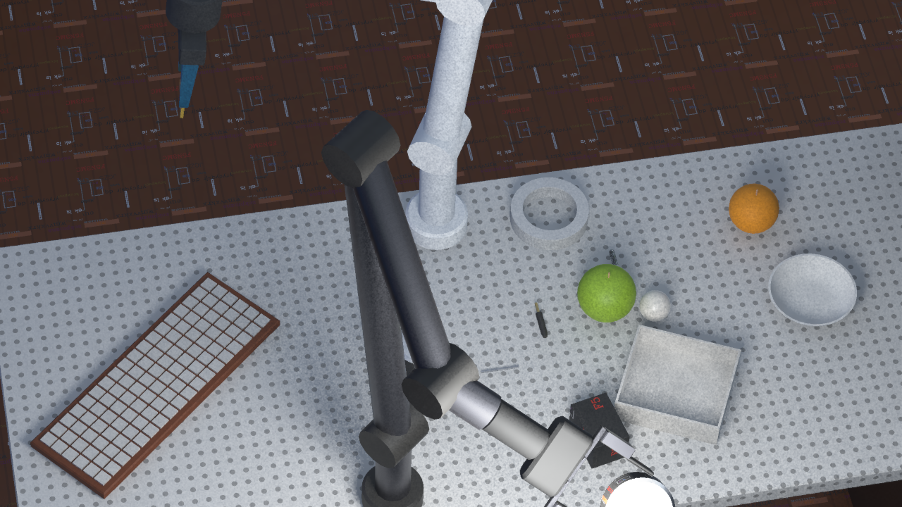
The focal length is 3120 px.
how far is the keyboard at (155, 385) from the box at (590, 422) in real life
A. 0.6 m
B. 2.7 m
C. 1.3 m
D. 6.0 m
Answer: A
how far is the tray at (677, 384) from the spot at (711, 143) in real life
A. 1.5 m
B. 1.0 m
Answer: A
how far is the spot at (475, 407) from the spot at (794, 457) in real life
A. 0.4 m
B. 0.7 m
C. 1.3 m
Answer: B
how far is the spot at (644, 304) from the spot at (189, 297) in real life
A. 0.4 m
B. 0.6 m
C. 0.3 m
Answer: B
how far is the spot at (177, 347) from the spot at (690, 126) in real life
A. 1.7 m
B. 3.0 m
Answer: A
how far away is the tray at (677, 384) from the camera in this shot
A. 9.2 m
B. 4.2 m
C. 20.0 m
D. 1.9 m
Answer: B
